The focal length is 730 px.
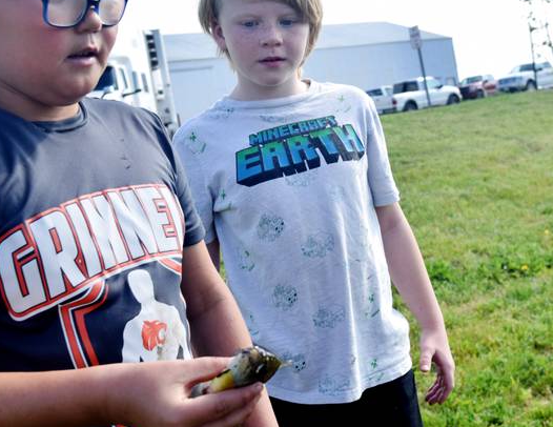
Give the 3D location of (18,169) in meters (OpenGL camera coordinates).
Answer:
(-0.43, 0.07, -1.19)

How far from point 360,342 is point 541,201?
8274mm

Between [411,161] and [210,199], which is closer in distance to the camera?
[210,199]

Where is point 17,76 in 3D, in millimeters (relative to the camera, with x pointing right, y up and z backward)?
(-443, 235, -1223)

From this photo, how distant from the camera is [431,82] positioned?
3540cm

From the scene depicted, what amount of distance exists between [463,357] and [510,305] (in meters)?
1.18

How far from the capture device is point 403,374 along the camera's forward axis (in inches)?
83.7

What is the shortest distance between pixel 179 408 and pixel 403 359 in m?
1.28

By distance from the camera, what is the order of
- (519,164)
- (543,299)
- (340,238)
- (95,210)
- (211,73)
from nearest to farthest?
1. (95,210)
2. (340,238)
3. (543,299)
4. (519,164)
5. (211,73)

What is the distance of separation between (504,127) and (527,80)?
71.1 ft

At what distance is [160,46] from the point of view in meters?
16.1

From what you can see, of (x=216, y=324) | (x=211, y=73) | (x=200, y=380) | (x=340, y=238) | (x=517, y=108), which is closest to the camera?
(x=200, y=380)

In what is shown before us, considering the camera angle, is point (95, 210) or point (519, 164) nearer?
point (95, 210)

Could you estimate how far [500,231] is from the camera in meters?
8.02

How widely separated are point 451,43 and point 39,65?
59.9 meters

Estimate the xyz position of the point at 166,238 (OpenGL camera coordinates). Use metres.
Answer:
(-0.21, -0.05, -1.37)

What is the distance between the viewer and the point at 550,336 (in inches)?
193

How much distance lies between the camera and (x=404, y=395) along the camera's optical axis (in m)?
2.11

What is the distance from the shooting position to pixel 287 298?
2053 millimetres

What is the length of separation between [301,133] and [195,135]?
322mm

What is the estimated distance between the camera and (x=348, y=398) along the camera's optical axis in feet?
6.54

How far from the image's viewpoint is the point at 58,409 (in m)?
0.99
